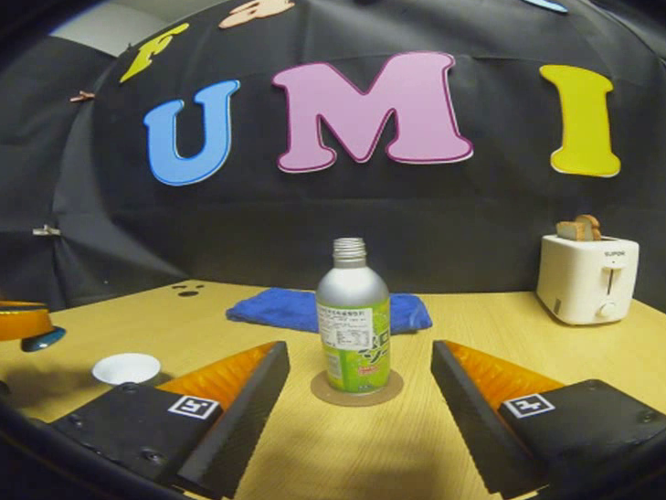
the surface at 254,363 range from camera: 4.9 in
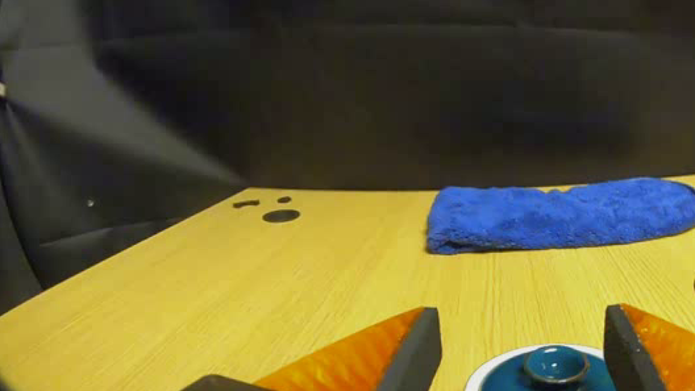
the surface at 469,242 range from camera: 17.3 in
